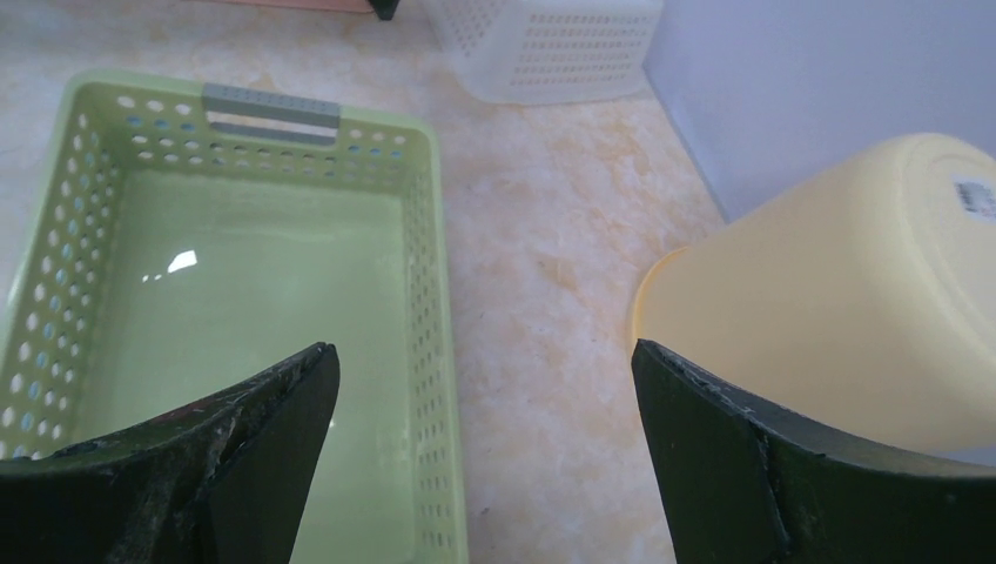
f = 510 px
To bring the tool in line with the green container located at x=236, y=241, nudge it left.
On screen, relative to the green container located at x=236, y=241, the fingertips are lower.
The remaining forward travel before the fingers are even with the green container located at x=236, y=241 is 19.2 cm.
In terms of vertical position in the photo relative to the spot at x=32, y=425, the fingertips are further up.
